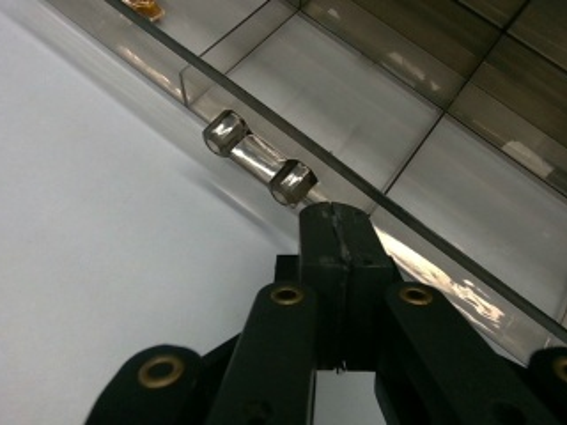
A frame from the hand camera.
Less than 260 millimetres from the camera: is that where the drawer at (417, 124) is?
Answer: Yes
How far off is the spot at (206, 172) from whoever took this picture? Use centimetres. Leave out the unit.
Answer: 12.8
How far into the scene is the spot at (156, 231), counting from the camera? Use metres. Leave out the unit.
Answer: 0.118
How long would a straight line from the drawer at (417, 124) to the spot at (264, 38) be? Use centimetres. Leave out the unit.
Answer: 6.9
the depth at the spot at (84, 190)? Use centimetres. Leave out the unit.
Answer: 12.0
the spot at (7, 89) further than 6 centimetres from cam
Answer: Yes
